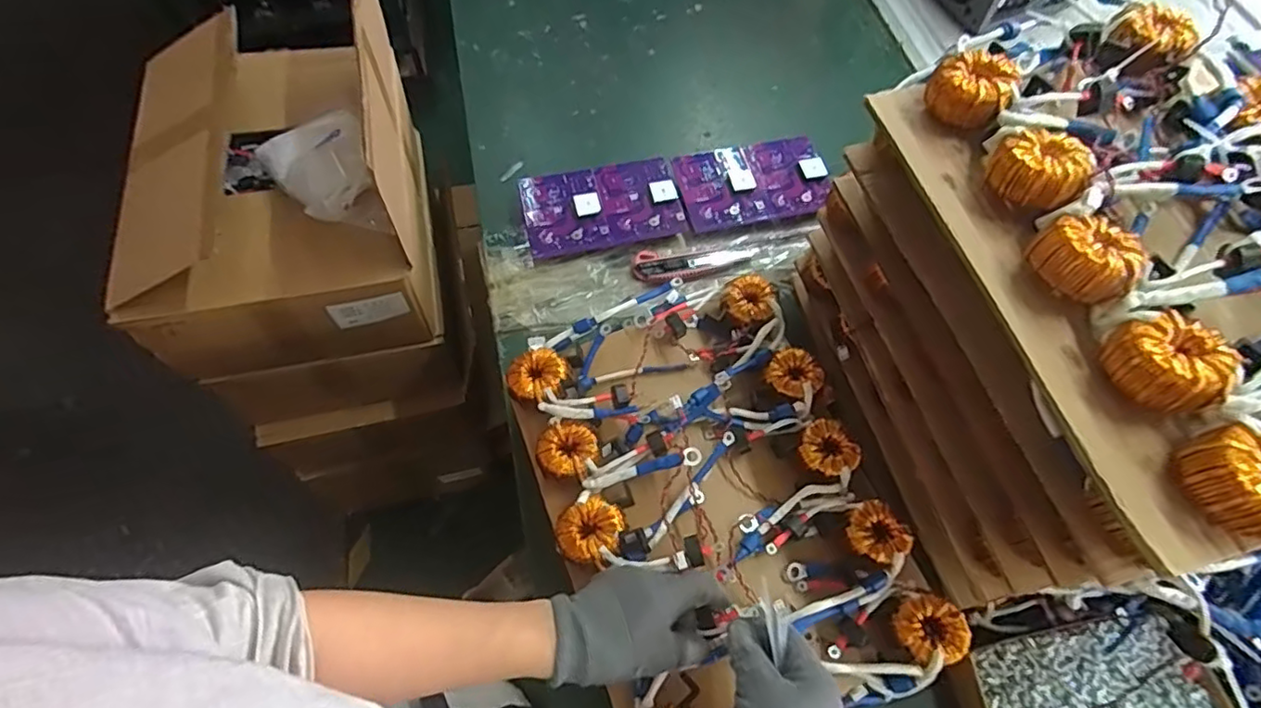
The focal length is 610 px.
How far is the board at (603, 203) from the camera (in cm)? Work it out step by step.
Endpoints: (523, 220), (678, 195)
Actual span ≈ 20.1 cm
Apparent span = √((678 - 523)² + (220 - 195)²) = 157 px
Depth = focal length · actual span / apparent span = 610 · 20.1 / 157 = 78.1 cm
